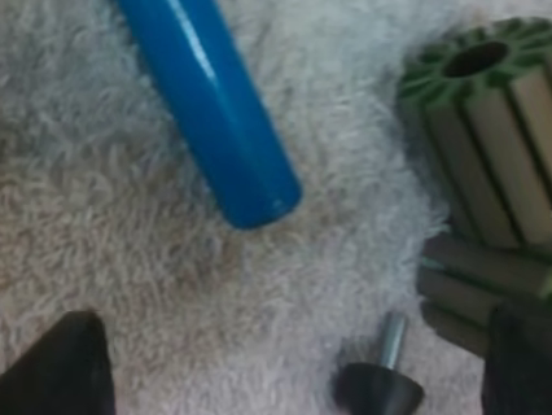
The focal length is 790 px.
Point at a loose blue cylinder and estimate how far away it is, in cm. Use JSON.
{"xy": [198, 88], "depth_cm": 15.5}
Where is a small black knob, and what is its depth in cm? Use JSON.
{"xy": [379, 383], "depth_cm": 18.5}
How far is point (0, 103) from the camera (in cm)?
15.0
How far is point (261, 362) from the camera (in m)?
0.18
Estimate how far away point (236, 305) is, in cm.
17.8
